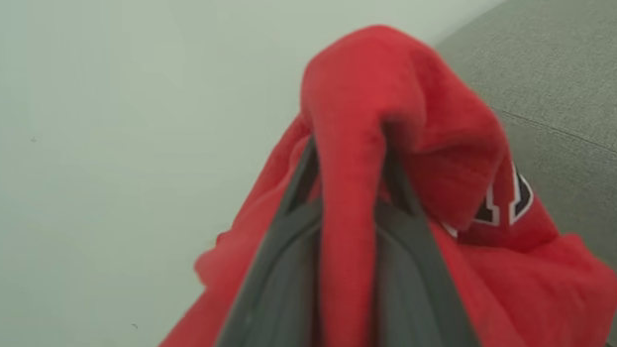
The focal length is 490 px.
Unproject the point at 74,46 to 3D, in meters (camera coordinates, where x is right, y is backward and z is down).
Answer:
(-0.202, -0.421, -0.111)

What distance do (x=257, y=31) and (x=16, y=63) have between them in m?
0.23

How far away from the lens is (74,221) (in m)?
0.49

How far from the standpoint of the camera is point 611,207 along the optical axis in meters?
0.41

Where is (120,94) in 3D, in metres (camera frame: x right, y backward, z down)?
(-0.177, -0.463, -0.075)

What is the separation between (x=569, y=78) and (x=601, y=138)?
8.3cm

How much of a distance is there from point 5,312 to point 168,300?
16.7 cm

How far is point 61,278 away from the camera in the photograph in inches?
19.81

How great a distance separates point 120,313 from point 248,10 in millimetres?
362

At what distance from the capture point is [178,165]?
53.0 centimetres

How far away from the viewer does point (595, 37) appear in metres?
0.50

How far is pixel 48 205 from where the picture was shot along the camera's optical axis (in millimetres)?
467

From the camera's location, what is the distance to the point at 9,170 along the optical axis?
434 millimetres

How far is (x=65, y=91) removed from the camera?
434 millimetres

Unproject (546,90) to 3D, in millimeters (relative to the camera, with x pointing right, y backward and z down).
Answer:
(247, -474, -85)

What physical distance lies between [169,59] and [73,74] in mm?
87

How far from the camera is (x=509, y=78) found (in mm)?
503

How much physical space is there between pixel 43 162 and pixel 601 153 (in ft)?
1.66
